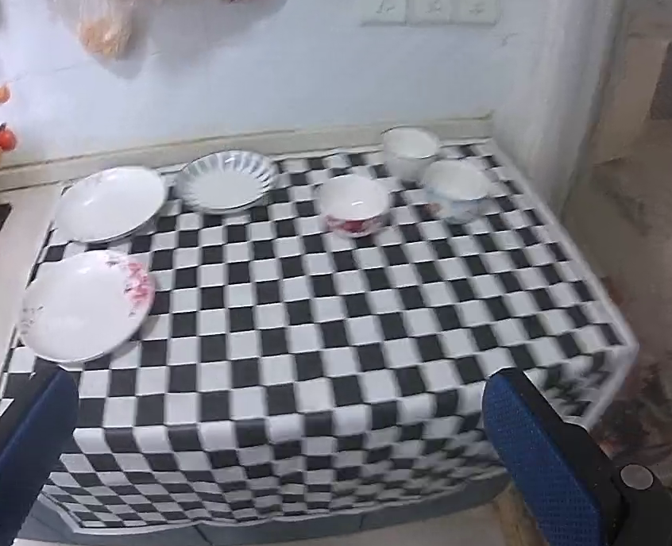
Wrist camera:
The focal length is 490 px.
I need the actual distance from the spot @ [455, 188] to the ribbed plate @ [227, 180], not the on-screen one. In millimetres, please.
About 401 millimeters
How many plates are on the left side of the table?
Three plates
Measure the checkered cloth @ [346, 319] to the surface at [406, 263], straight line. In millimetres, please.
About 137 millimeters
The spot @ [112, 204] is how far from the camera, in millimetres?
About 807 millimeters
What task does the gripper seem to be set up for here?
It seems about to pick up or arrange the dishes on the table.
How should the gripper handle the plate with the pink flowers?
Grip it gently by the rim and keep it level so it doesn't slip or chip.
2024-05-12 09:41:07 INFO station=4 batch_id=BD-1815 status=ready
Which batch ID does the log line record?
BD-1815
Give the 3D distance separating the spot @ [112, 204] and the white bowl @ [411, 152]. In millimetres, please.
About 553 millimeters
